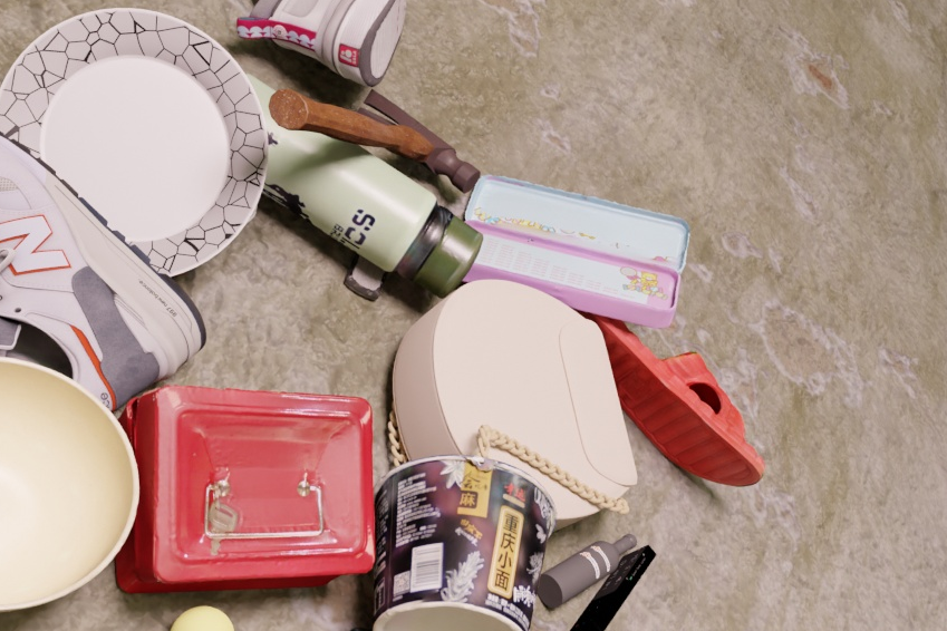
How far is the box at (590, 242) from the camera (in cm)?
95.3
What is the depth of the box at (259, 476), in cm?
68.7
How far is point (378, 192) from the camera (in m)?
0.80
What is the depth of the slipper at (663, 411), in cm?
96.7
